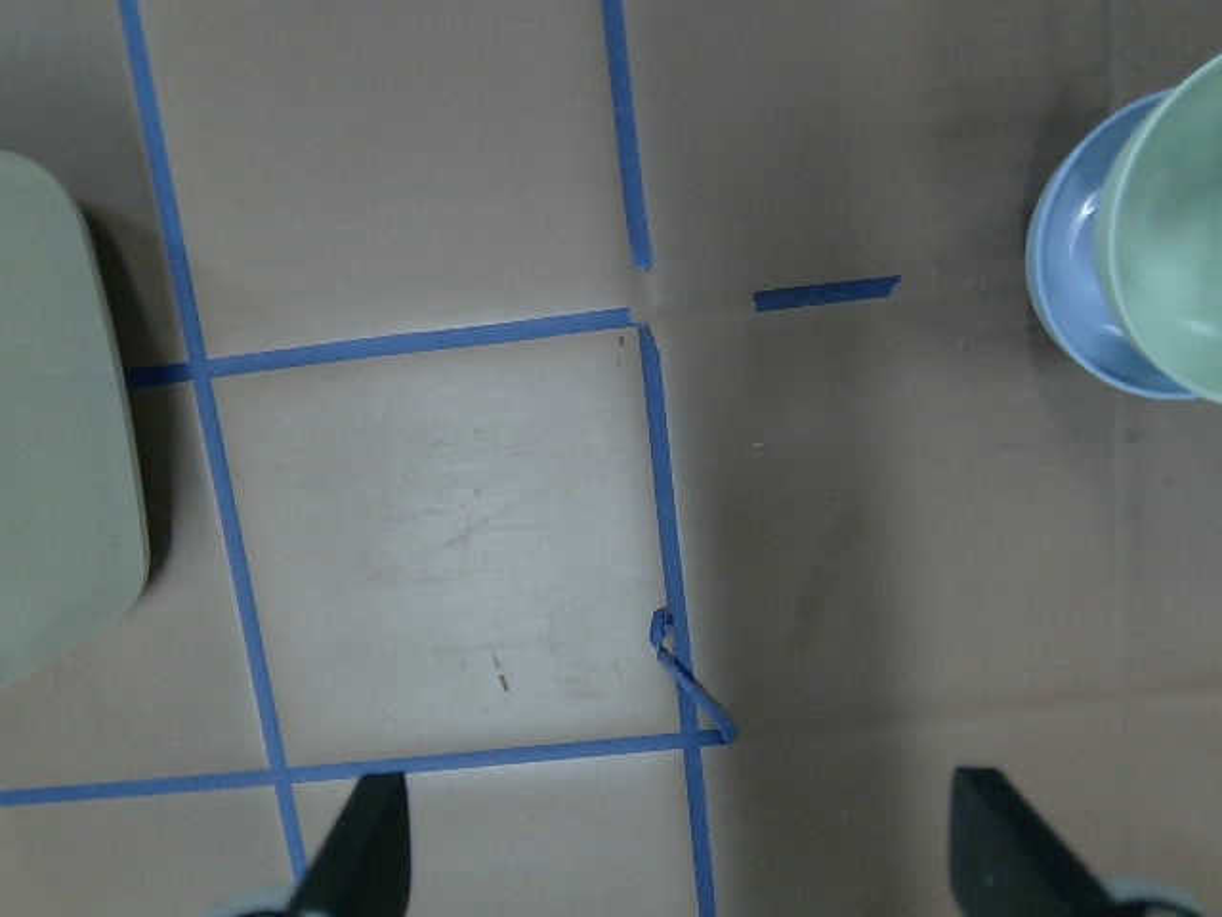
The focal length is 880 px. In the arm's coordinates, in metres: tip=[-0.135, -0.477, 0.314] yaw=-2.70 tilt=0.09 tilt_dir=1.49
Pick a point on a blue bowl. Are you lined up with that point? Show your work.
Blue bowl: pixel (1062, 277)
Going straight down, the gripper lands at: (666, 459)
Gap right in the picture ≈ 0.183 m
Gap up in the picture ≈ 0.093 m
Picture right, in the arm's axes = (cos(yaw), sin(yaw)) = (cos(-2.70), sin(-2.70)) = (-0.904, -0.427)
Picture up, in the arm's axes = (-sin(yaw), cos(yaw)) = (0.427, -0.904)
Move = gap right × picture right + gap up × picture up = 0.183 × (-0.904, -0.427) + 0.093 × (0.427, -0.904) = (-0.126, -0.162) m
New position = tip + move = (-0.135, -0.477) + (-0.126, -0.162) = (-0.261, -0.639) m
Distance to move = √((-0.126)² + (-0.162)²) = 0.205 m
Lined up (within 0.02 m)? 0.205 ≥ 0.02, so no
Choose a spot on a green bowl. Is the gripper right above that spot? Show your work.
Green bowl: pixel (1159, 209)
Going straight down, the gripper lands at: (666, 459)
Gap right in the picture ≈ 0.226 m
Gap up in the picture ≈ 0.122 m
Picture right, in the arm's axes = (cos(yaw), sin(yaw)) = (cos(-2.70), sin(-2.70)) = (-0.904, -0.427)
Picture up, in the arm's axes = (-sin(yaw), cos(yaw)) = (0.427, -0.904)
Move = gap right × picture right + gap up × picture up = 0.226 × (-0.904, -0.427) + 0.122 × (0.427, -0.904) = (-0.152, -0.207) m
New position = tip + move = (-0.135, -0.477) + (-0.152, -0.207) = (-0.287, -0.684) m
Distance to move = √((-0.152)² + (-0.207)²) = 0.257 m
Lined up (within 0.02 m)? 0.257 ≥ 0.02, so no
